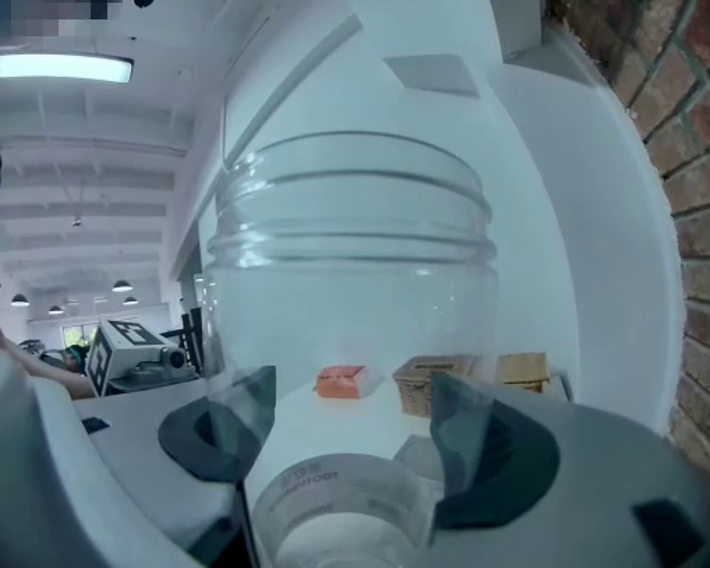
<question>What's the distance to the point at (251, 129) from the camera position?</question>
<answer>978 mm</answer>
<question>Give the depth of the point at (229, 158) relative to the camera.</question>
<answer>1149 mm</answer>
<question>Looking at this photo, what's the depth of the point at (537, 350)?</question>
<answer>381 mm</answer>
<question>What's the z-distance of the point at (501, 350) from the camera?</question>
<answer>435 mm</answer>
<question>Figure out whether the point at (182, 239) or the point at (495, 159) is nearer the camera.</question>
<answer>the point at (495, 159)</answer>
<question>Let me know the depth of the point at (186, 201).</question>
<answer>2050 mm</answer>
